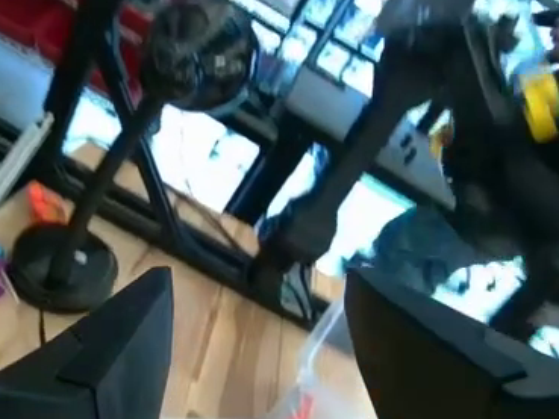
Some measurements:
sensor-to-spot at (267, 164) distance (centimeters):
116.9
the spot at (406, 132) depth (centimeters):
136.0
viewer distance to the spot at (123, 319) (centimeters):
7.5
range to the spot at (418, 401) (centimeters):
7.9
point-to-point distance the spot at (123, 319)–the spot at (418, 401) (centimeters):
4.7
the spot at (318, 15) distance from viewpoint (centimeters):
295.4
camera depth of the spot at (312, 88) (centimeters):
129.2
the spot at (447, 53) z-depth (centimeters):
49.6
